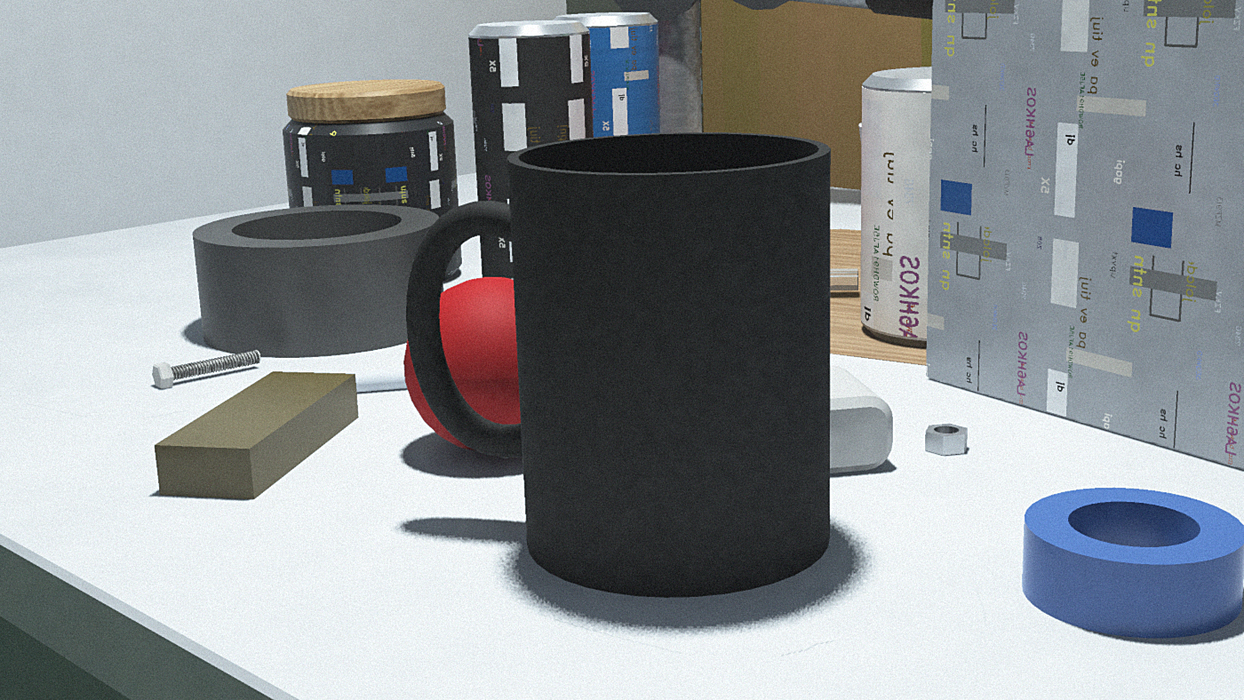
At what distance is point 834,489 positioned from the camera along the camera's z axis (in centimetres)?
47.6

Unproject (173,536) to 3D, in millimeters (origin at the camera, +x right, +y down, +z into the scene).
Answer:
(-133, 55, 455)

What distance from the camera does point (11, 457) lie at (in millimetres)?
535

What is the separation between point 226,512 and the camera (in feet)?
1.555

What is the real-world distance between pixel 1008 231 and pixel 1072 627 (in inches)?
7.98

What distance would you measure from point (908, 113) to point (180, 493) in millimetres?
316

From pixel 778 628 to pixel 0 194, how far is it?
710mm

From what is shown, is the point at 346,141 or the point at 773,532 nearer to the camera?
the point at 773,532

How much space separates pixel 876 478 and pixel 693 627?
0.404 ft

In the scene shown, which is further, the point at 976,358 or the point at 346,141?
the point at 346,141

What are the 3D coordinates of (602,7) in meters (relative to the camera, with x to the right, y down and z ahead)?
(-0.059, -1.051, 4.706)

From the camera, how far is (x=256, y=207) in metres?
1.059

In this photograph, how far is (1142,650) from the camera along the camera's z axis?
362 millimetres

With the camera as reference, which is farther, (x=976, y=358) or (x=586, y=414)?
(x=976, y=358)

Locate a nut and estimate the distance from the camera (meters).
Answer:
(946, 439), 0.502 meters

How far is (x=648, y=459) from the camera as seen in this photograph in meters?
0.392

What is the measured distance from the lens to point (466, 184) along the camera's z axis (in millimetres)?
1135

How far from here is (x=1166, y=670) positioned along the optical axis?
13.87 inches
